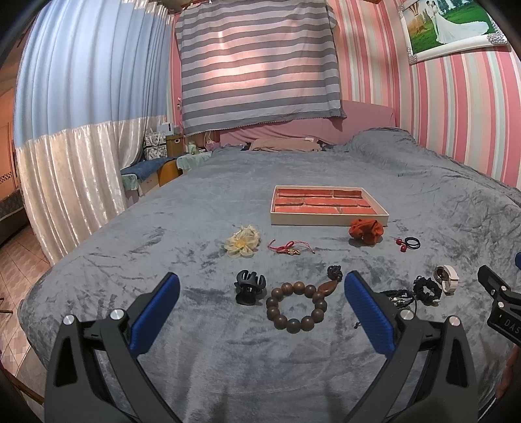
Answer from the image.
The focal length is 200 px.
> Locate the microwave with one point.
No microwave in view.
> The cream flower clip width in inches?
3.2
